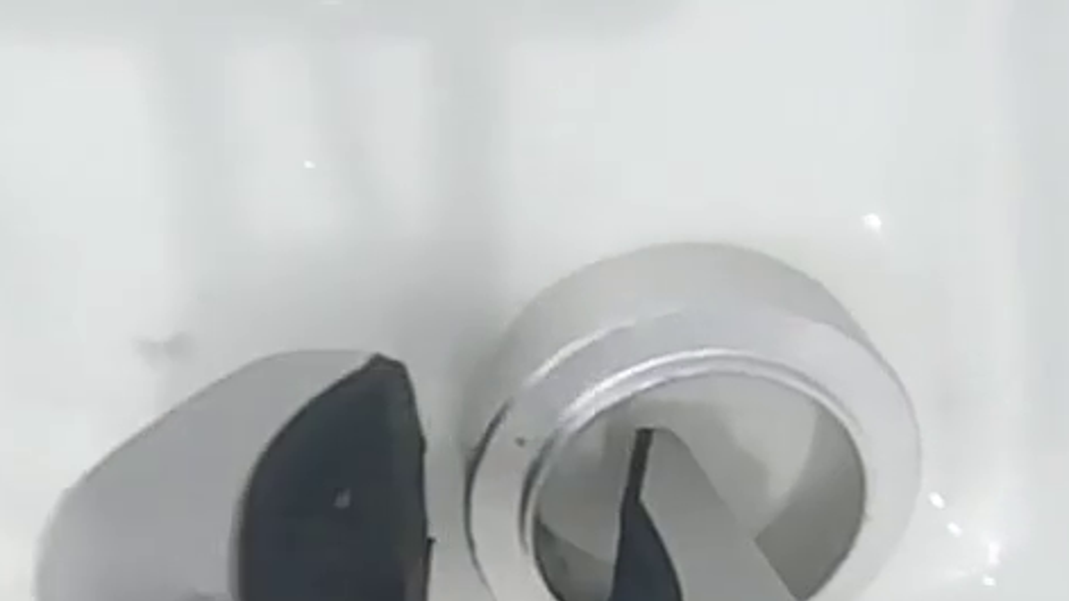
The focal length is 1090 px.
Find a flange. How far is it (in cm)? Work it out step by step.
Position in the image: (729, 348)
Endpoints: (469, 458), (911, 412)
Size in pixels = √((911 − 469)² + (458 − 412)²) = 444 px
True size ≈ 4.9 cm
Depth = focal length × true size ÷ size in pixels = 1090 × 4.9 ÷ 444 = 12.0 cm
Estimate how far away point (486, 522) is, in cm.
12.3
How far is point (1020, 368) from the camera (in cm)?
12.5
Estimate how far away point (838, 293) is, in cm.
11.9
